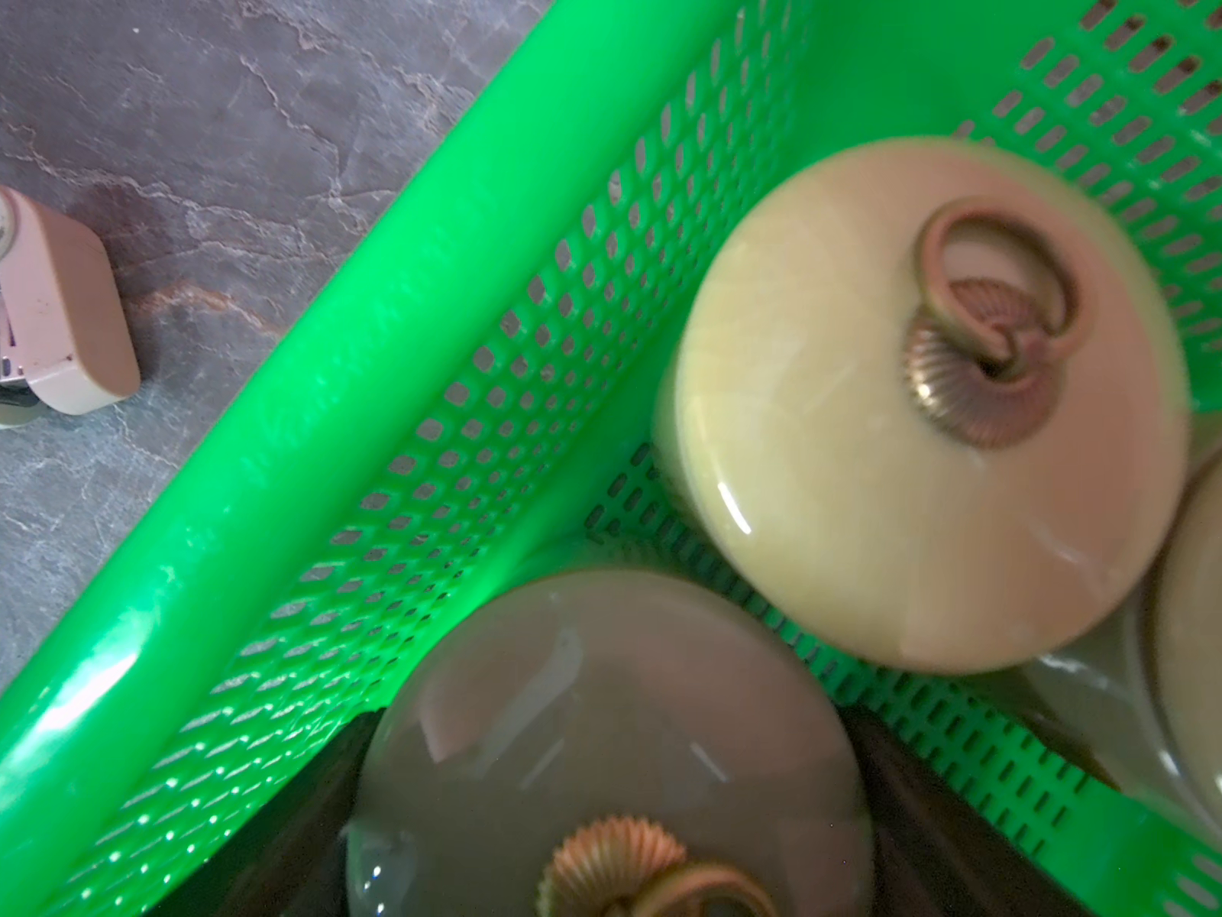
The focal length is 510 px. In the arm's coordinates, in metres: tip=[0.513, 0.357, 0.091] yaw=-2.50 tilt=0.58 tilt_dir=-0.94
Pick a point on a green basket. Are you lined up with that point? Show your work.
Green basket: pixel (432, 434)
Where the gripper would land: (606, 744)
Offset right in the picture ≈ -0.034 m
Offset up in the picture ≈ 0.054 m
Picture right, in the arm's axes = (cos(yaw), sin(yaw)) = (cos(-2.50), sin(-2.50)) = (-0.801, -0.598)
Picture up, in the arm's axes = (-sin(yaw), cos(yaw)) = (0.598, -0.801)
Move = offset right · picture right + offset up · picture up = -0.034 · (-0.801, -0.598) + 0.054 · (0.598, -0.801) = (0.060, -0.023) m
New position = tip + move = (0.513, 0.357) + (0.060, -0.023) = (0.573, 0.334) m
Distance to move = √(0.060² + (-0.023)²) = 0.064 m
Lined up (within 0.02 m)? 0.064 ≥ 0.02, so no
